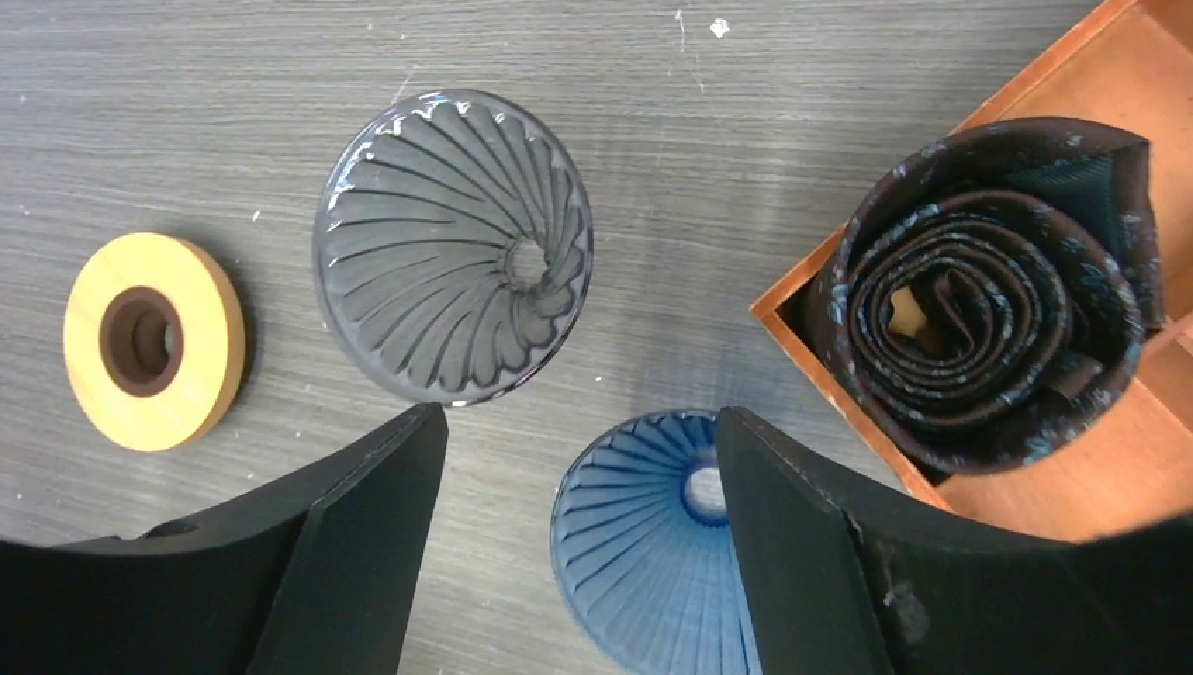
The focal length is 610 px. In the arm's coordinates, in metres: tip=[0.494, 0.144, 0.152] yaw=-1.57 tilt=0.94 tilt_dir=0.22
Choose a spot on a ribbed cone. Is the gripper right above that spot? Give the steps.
Ribbed cone: at (643, 558)
Where the gripper would land: (662, 393)
Error right in the picture ≈ 0.000 m
Error up in the picture ≈ -0.061 m
Picture right, in the arm's axes = (cos(yaw), sin(yaw)) = (cos(-1.57), sin(-1.57)) = (0.001, -1.000)
Picture up, in the arm's axes = (-sin(yaw), cos(yaw)) = (1.000, 0.001)
Move = error right · picture right + error up · picture up = 0.000 · (0.001, -1.000) + (-0.061) · (1.000, 0.001) = (-0.061, 0.000) m
Goal = tip + move = (0.494, 0.144) + (-0.061, 0.000) = (0.433, 0.144) m
Length of the move = √((-0.061)² + 0.000²) = 0.061 m
Lined up (within 0.02 m)? 0.061 ≥ 0.02, so no
